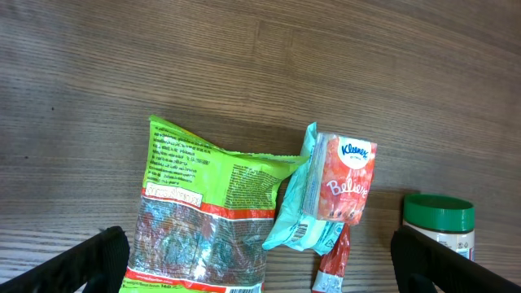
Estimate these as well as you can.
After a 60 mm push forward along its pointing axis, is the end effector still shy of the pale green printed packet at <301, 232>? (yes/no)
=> Yes
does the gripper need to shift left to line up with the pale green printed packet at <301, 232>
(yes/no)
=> No
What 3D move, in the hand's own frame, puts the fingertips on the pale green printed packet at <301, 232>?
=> Right 38 mm, down 107 mm and forward 115 mm
